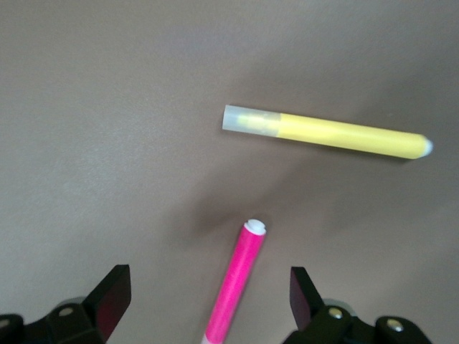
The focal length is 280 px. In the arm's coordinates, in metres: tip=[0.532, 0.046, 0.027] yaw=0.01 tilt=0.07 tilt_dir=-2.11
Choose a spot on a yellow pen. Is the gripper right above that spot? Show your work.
Yellow pen: pixel (276, 125)
Where the gripper would land: (217, 247)
Offset right in the image ≈ 0.040 m
Offset up in the image ≈ 0.087 m
Image right, in the arm's axes = (cos(yaw), sin(yaw)) = (cos(0.01), sin(0.01)) = (1.000, 0.010)
Image up, in the arm's axes = (-sin(yaw), cos(yaw)) = (-0.010, 1.000)
Move = offset right × image right + offset up × image up = 0.040 × (1.000, 0.010) + 0.087 × (-0.010, 1.000) = (0.039, 0.087) m
Target = tip + move = (0.532, 0.046) + (0.039, 0.087) = (0.571, 0.133) m
Distance to move = √(0.039² + 0.087²) = 0.095 m
Lined up (within 0.02 m)? 0.095 ≥ 0.02, so no
